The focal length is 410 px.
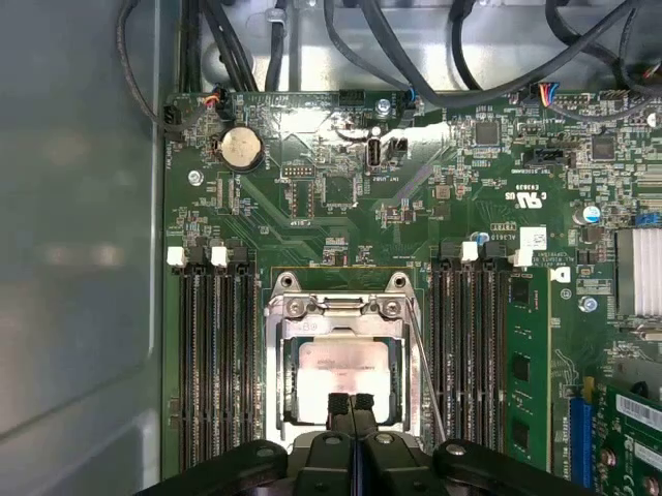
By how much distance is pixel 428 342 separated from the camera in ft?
0.657

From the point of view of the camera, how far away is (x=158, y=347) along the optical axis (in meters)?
0.203

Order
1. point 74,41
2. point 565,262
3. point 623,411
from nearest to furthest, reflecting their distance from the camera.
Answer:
point 74,41 < point 623,411 < point 565,262

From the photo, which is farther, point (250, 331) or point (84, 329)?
point (250, 331)

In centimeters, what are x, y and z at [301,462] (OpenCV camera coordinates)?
(-0.7, 5.6, 10.9)

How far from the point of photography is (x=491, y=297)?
7.79 inches

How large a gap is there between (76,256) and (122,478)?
103 millimetres

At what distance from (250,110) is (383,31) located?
82 mm

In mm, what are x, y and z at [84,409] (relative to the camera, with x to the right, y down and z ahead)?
(-88, 57, 146)

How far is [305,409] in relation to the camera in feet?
0.638

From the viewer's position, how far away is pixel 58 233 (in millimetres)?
133

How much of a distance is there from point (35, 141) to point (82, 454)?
0.356 ft

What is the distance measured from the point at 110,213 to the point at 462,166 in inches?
6.39

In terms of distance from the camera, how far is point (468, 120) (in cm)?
20.5

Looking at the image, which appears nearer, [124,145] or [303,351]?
[124,145]

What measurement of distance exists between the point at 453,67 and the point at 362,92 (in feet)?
0.184

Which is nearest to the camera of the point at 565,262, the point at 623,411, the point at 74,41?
the point at 74,41

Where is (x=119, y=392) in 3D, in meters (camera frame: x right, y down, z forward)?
(-0.087, 0.058, 0.170)

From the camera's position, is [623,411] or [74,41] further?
[623,411]

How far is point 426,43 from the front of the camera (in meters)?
0.221

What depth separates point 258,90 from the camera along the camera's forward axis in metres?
0.220

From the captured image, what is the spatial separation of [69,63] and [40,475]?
0.134 meters

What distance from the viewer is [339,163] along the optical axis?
20.6cm
